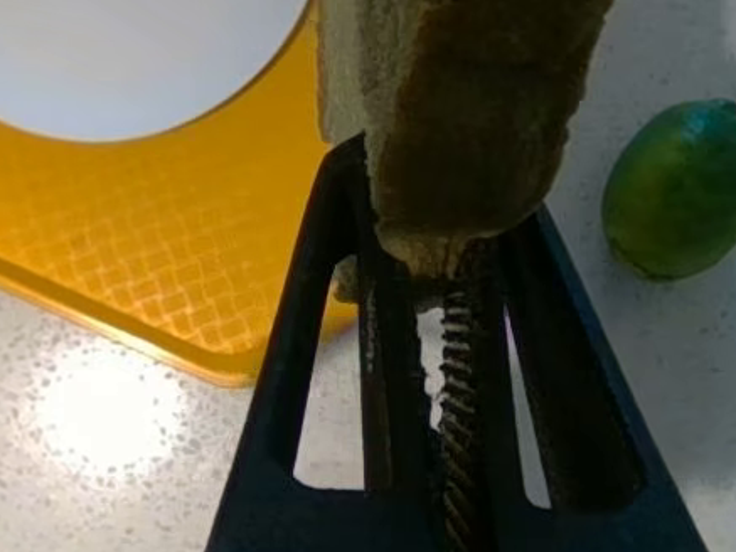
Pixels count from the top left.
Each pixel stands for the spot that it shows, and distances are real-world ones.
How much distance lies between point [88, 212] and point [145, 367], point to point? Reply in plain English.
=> Approximately 7.6 cm.
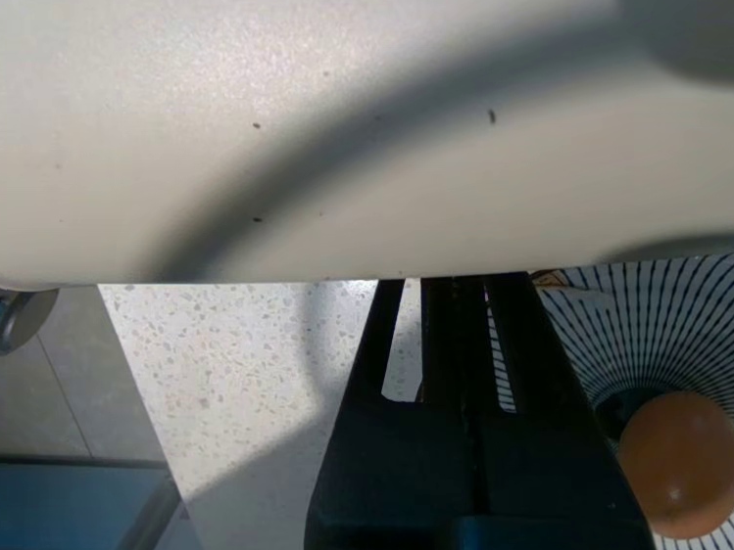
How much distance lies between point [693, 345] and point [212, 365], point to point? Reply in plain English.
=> Approximately 20.1 cm.
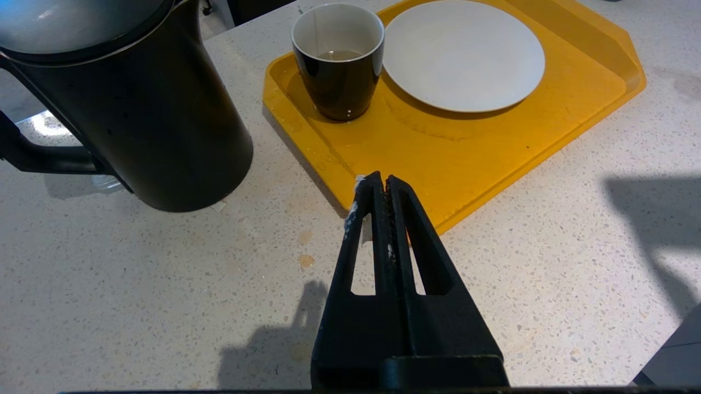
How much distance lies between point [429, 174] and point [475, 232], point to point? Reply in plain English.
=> Approximately 7.5 cm.
